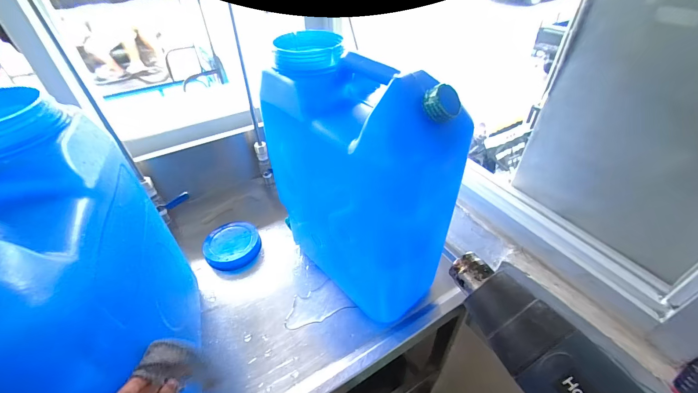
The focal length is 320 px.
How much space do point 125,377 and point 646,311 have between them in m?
0.62

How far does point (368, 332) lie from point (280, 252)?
10.40 inches

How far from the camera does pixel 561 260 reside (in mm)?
493

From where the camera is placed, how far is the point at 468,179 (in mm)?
612

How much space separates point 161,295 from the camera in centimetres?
40.4

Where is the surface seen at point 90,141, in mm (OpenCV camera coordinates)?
(-298, -63, 367)

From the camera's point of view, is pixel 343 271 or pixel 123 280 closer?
pixel 123 280

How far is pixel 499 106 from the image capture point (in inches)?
71.66

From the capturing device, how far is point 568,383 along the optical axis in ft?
0.79

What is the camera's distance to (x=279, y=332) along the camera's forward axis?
1.879 feet

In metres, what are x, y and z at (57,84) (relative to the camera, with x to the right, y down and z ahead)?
(-0.543, -0.209, 0.593)

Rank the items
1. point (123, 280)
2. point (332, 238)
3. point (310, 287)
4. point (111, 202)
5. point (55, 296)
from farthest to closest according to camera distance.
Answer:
point (310, 287)
point (332, 238)
point (111, 202)
point (123, 280)
point (55, 296)

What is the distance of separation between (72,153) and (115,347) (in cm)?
20.7

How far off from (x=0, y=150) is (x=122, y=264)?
157 millimetres

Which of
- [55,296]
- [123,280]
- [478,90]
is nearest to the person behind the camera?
[55,296]

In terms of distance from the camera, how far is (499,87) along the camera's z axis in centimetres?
178.7

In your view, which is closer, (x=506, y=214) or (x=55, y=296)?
(x=55, y=296)

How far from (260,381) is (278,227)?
34.3cm

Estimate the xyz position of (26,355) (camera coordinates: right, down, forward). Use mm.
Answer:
(-235, 116, 232)

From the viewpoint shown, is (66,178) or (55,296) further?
(66,178)

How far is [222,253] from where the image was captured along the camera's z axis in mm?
669

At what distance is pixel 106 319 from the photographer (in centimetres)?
29.0

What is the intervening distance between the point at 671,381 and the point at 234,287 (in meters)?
0.67
